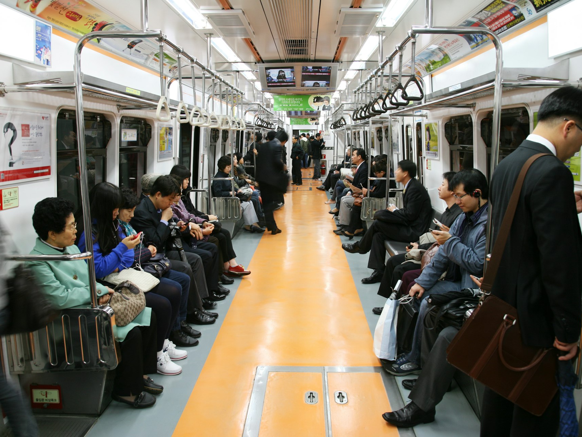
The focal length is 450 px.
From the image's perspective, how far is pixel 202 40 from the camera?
667 cm

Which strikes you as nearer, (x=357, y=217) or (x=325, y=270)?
(x=325, y=270)

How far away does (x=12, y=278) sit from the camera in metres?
1.96

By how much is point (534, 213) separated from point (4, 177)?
120 inches

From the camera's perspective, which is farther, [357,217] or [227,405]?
[357,217]

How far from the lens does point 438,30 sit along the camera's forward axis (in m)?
2.85

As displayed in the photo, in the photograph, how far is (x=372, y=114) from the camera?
6515mm

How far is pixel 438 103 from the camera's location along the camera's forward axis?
387 centimetres

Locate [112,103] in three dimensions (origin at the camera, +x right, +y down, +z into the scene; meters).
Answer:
(-1.84, -1.18, 4.69)

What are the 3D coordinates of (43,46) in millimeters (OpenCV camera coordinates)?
(-1830, -1267, 3368)

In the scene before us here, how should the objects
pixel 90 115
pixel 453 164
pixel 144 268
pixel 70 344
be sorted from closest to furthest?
pixel 70 344, pixel 144 268, pixel 90 115, pixel 453 164

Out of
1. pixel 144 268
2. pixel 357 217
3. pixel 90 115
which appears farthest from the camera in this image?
pixel 357 217

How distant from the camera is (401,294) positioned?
13.6 feet

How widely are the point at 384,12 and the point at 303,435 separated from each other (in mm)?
4889

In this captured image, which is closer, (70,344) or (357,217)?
(70,344)

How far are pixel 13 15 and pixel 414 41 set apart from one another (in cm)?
277

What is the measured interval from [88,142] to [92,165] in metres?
0.28

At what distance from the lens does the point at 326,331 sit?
4.38 m

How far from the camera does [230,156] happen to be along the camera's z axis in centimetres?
852

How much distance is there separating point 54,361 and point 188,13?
4384 millimetres

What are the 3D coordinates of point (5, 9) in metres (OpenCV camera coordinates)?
(-1.83, -1.34, 2.92)

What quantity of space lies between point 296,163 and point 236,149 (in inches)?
168

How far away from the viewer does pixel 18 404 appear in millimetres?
1967
